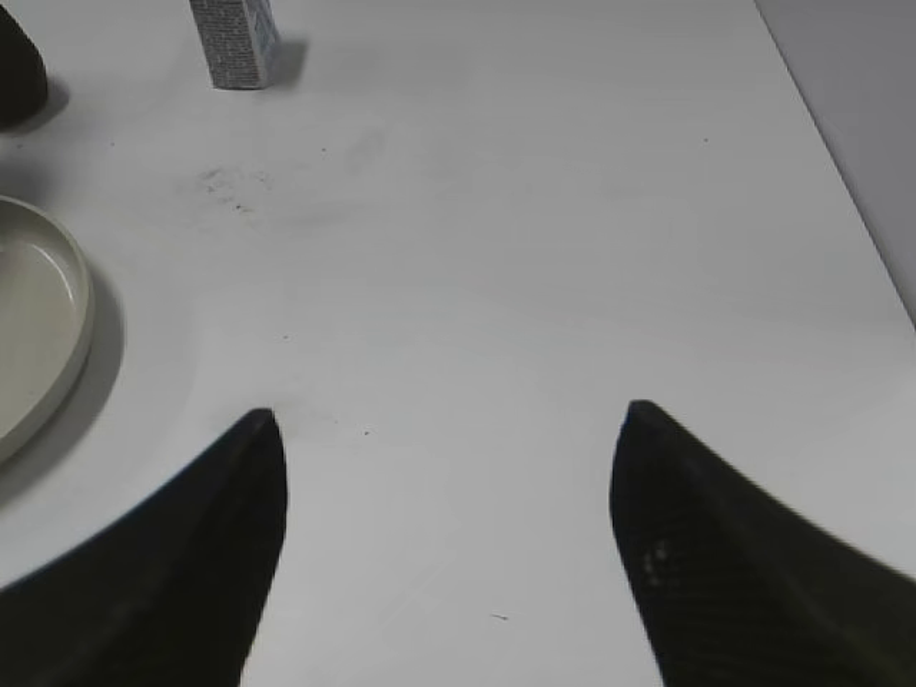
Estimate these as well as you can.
Along the gripper's pointing direction, the plate @ x=36, y=328 lies ahead of the fingertips by 288 mm.
To reach the plate @ x=36, y=328, the hand has to go left.
